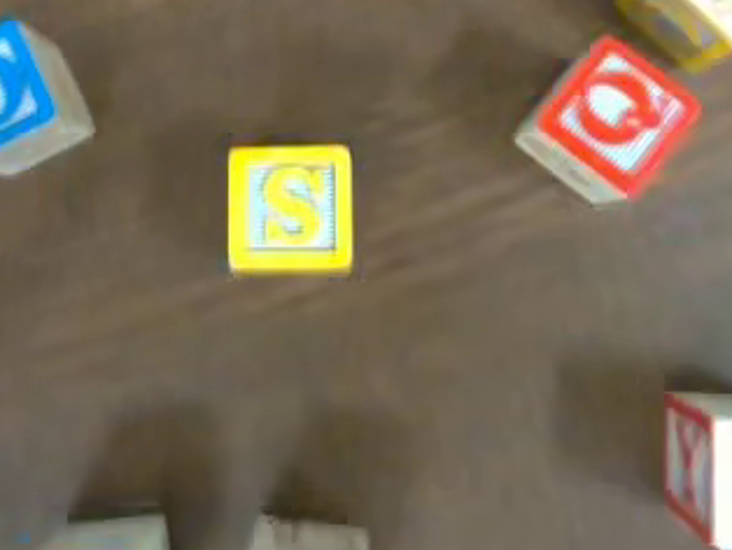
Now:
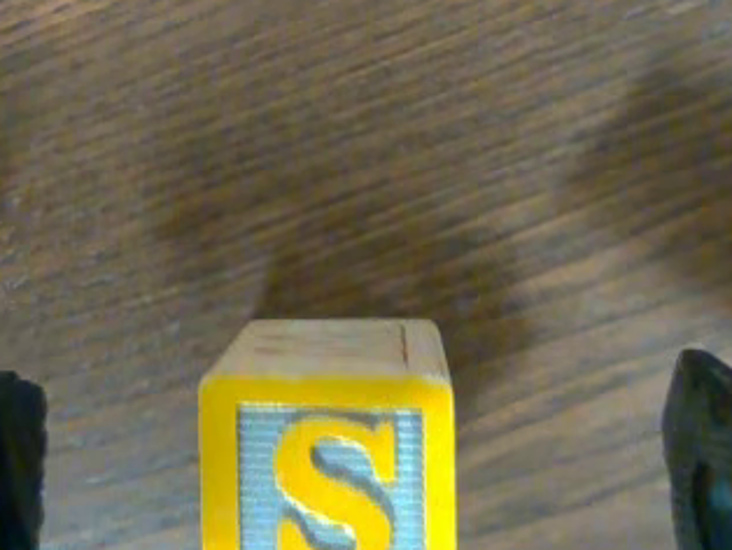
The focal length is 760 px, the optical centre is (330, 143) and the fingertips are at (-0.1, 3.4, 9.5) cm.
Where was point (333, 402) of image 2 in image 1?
[293, 160]
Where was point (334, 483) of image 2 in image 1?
[294, 199]
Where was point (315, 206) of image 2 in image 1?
[283, 101]
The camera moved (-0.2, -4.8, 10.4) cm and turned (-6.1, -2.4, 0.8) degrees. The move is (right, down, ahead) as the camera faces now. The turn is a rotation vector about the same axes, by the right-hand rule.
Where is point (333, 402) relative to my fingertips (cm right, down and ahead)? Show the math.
In image 1: (293, 160)
Lens distortion: small
Corrected for the turn = (293, 160) rotated by (6.1, 2.4, -0.8) degrees = (324, 79)
Disparity in y = 79 - 402 = -323 px
Pixels from centre = 79 - 143 = -64 px
Depth = (focal length * move down - pixels from centre * move ahead) / disparity = (760 * (-4.8) - (-64) * 10.4) / (-323) = (-3648 - (-665.6)) / (-323) = -2982.4 / (-323) = 9.2 cm
Right of the camera = (x - centre x) * depth / focal length = (333 - 330) * 9.2 / 760 = 0.0 cm
Down from the camera = (y - centre y) * depth / focal length = (402 - 143) * 9.2 / 760 = 3.1 cm
Offset = (right, down, depth) - fingertips = (0.0, 3.1, 9.2) - (-0.1, 3.4, 9.5) = (0.1, -0.3, -0.3) cm
Between the fingers? yes
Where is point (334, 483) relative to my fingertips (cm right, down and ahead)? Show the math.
In image 1: (294, 199)
Lens distortion: small
Corrected for the turn = (294, 199) rotated by (6.1, 2.4, -0.8) degrees = (326, 118)
Disparity in y = 118 - 483 = -365 px
Pixels from centre = 118 - 143 = -25 px
Depth = (focal length * move down - pixels from centre * move ahead) / disparity = (760 * (-4.8) - (-25) * 10.4) / (-365) = (-3648 - (-260)) / (-365) = -3388 / (-365) = 9.3 cm
Right of the camera = (x - centre x) * depth / focal length = (334 - 330) * 9.3 / 760 = 0.0 cm
Down from the camera = (y - centre y) * depth / focal length = (483 - 143) * 9.3 / 760 = 4.2 cm
Offset = (right, down, depth) - fingertips = (0.0, 4.2, 9.3) - (-0.1, 3.4, 9.5) = (0.1, 0.8, -0.2) cm
Between the fingers? yes
